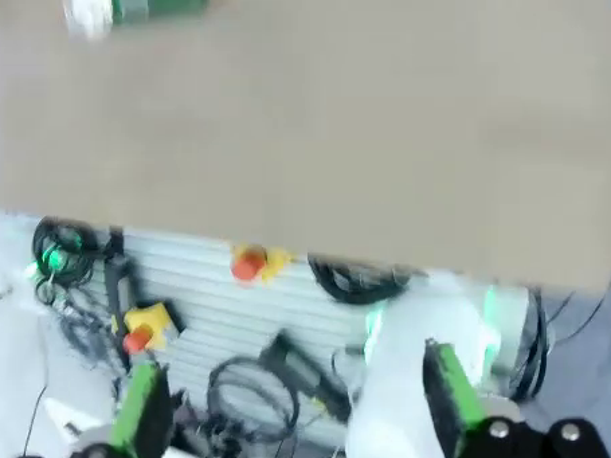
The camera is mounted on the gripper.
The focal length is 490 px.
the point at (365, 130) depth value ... 42 cm
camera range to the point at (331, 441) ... 85 cm
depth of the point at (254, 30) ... 41 cm
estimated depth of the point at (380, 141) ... 42 cm
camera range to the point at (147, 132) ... 51 cm
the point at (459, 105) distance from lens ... 37 cm
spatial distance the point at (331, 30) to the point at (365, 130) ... 9 cm
